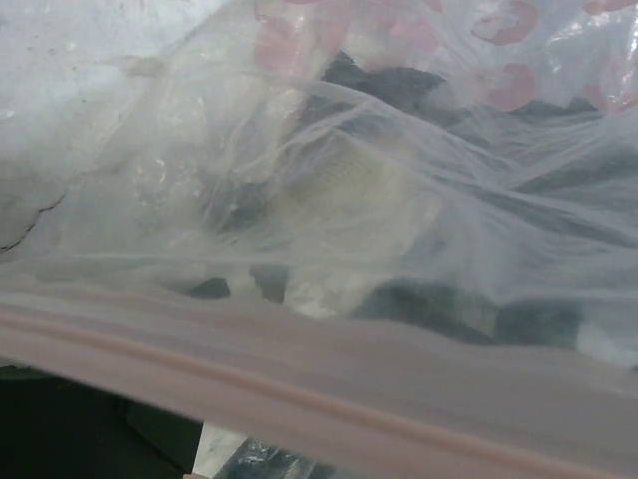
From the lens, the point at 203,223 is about one hundred forty-two millimetres away.
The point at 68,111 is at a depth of ninety-seven millimetres.
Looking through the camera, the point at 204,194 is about one hundred forty-two millimetres away.
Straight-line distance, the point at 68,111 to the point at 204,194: fifty-two millimetres.
